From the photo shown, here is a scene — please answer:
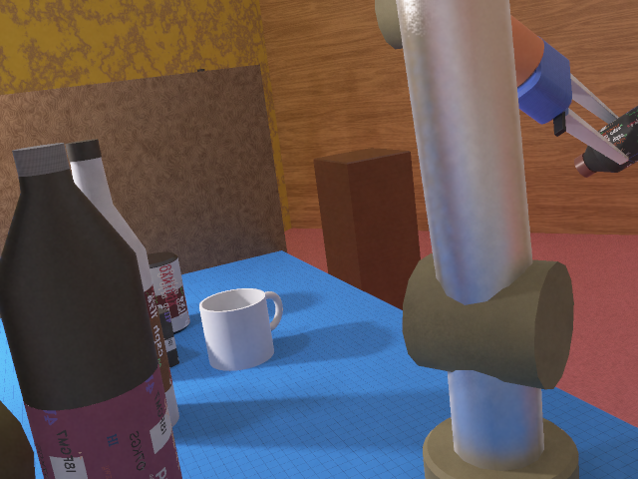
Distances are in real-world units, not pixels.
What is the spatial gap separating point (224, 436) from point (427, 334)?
0.903ft

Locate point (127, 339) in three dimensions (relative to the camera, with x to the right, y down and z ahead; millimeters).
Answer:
(-120, 63, 398)

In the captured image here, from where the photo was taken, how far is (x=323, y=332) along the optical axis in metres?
0.85

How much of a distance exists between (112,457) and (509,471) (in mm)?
280

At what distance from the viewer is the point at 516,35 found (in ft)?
2.25

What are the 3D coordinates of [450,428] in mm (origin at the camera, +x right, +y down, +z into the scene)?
(109, 158, 529)

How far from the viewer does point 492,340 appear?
42.6cm

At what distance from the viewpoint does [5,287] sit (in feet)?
1.23

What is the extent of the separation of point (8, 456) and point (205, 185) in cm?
81.5

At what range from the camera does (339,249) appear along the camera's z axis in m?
2.03

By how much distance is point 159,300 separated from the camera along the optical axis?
89.8 centimetres

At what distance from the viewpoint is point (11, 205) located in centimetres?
107.9

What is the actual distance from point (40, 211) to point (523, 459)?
374 mm

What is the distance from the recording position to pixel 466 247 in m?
0.42

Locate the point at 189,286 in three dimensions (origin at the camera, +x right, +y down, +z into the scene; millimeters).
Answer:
(-232, 85, 1141)

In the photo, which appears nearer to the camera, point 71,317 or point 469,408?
point 71,317

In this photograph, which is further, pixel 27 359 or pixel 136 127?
pixel 136 127

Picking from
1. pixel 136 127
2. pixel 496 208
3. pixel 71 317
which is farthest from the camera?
pixel 136 127

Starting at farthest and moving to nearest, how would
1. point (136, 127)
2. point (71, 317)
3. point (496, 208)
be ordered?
1. point (136, 127)
2. point (496, 208)
3. point (71, 317)

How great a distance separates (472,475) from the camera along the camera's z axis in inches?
18.33

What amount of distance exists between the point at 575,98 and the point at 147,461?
2.146 ft

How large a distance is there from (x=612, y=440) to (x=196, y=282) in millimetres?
784

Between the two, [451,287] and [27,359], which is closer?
[27,359]
